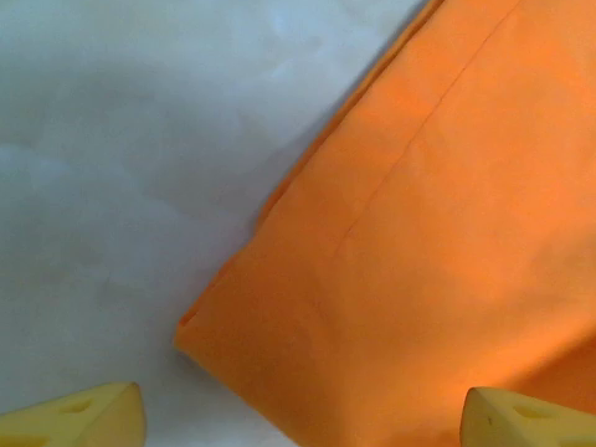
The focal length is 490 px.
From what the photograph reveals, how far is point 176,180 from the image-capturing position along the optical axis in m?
0.12

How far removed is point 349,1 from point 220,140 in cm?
5.8

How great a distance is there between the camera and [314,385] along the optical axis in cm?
12.3

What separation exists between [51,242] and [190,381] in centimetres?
4.3

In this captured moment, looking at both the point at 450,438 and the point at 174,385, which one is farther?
the point at 450,438

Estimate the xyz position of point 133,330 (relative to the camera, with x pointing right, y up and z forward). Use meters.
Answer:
(-0.037, -0.024, 0.108)

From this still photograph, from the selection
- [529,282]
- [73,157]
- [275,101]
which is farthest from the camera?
[529,282]

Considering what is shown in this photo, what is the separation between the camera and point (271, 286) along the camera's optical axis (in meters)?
0.12

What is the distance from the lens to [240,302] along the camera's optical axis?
0.385 feet

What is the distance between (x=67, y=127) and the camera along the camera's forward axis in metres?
0.11

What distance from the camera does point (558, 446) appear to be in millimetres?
68

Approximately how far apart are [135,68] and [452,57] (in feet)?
0.31

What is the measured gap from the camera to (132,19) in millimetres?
115

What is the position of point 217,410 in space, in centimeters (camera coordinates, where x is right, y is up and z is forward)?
(-1.9, -4.4, 11.3)

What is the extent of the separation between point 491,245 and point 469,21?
0.07m

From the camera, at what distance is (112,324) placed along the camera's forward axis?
0.11m

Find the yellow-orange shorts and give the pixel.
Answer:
(494,240)

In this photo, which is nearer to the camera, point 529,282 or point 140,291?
point 140,291
